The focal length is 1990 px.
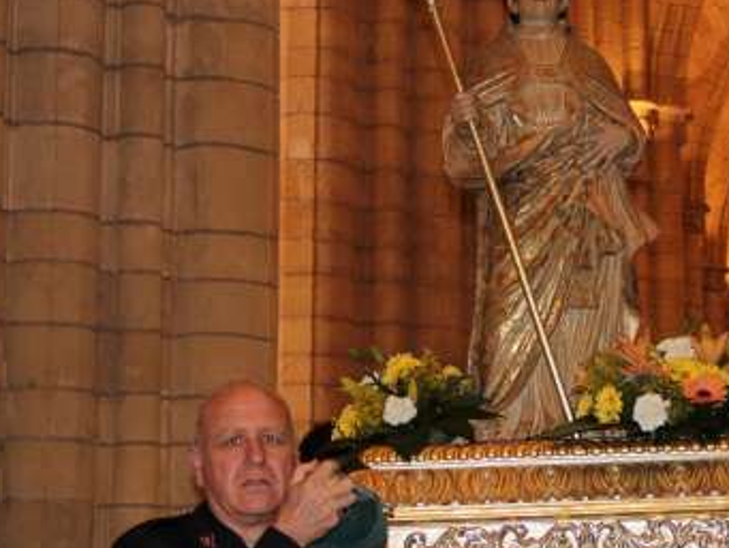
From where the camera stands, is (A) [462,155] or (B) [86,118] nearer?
(A) [462,155]

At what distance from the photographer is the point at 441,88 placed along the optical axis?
564 inches

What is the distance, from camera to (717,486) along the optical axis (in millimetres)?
5110

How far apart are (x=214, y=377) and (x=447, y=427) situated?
344 centimetres

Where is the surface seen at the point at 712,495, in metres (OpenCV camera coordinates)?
(0.90, 0.57, 5.08)

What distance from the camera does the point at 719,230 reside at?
34.1m

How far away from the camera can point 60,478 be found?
27.6 feet

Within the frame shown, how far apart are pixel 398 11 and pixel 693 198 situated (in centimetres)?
1365

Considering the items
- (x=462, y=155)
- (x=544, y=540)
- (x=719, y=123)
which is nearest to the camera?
(x=544, y=540)

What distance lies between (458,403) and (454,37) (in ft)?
29.0

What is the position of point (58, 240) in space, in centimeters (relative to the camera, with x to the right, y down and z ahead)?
(-129, -14, 852)

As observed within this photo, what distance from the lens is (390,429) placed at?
5.64 meters

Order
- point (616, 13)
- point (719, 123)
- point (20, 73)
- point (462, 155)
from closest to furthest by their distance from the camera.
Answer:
point (462, 155) < point (20, 73) < point (616, 13) < point (719, 123)

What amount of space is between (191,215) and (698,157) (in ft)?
64.6

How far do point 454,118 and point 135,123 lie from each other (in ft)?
8.02

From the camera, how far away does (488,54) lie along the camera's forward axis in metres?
7.26

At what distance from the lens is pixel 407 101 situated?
46.6ft

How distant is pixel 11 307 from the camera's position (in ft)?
27.8

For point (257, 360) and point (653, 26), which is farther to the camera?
point (653, 26)

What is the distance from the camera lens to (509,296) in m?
7.07

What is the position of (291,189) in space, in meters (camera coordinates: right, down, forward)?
(-0.49, -0.57, 13.51)

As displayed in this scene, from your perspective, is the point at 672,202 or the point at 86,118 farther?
the point at 672,202

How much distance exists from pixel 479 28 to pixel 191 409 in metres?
6.33
